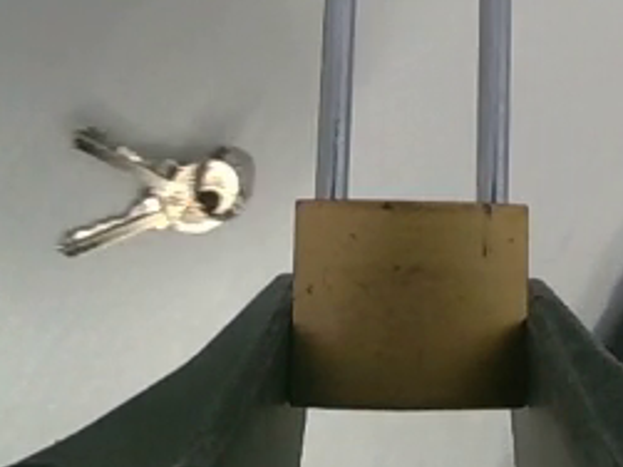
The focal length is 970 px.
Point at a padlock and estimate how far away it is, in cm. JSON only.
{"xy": [410, 291], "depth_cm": 12.3}
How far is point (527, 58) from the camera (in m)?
0.222
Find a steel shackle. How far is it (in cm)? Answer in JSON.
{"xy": [492, 172], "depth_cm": 14.1}
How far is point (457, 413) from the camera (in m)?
0.242
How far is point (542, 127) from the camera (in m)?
0.229
